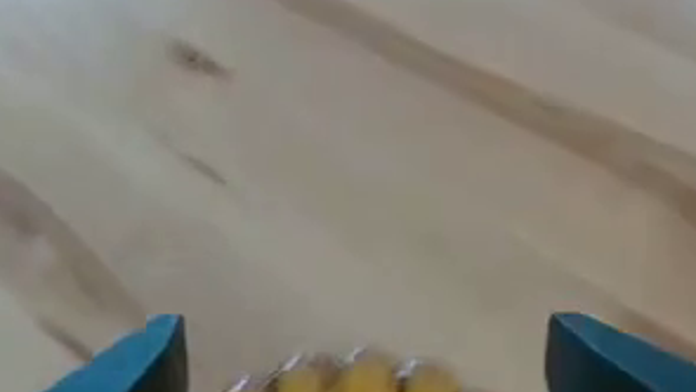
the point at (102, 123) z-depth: 208 millimeters
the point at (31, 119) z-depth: 208 millimeters
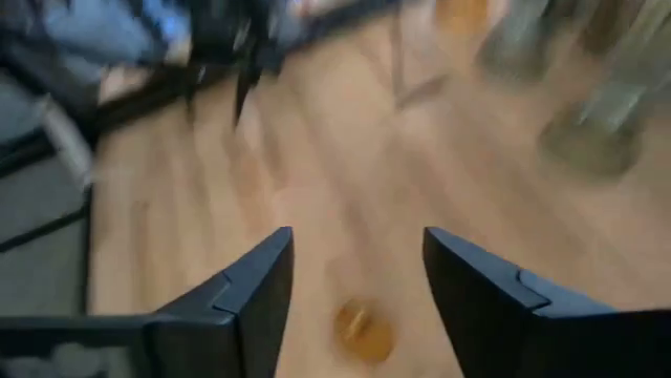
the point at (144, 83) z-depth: 663 millimeters
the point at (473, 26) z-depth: 375 millimeters
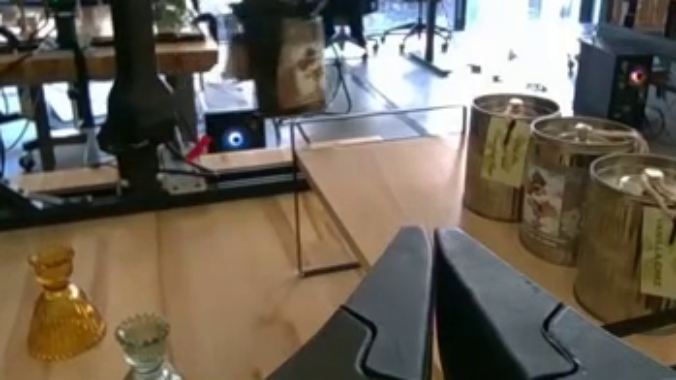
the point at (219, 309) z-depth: 664 millimeters
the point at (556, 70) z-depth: 4005 millimeters
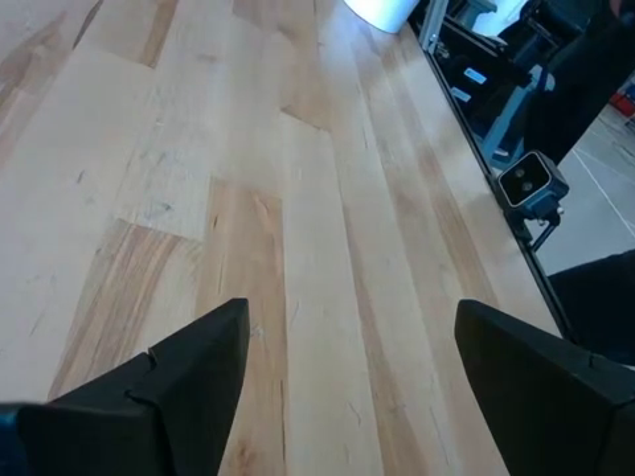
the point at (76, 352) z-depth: 151 millimeters
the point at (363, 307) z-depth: 235 millimeters
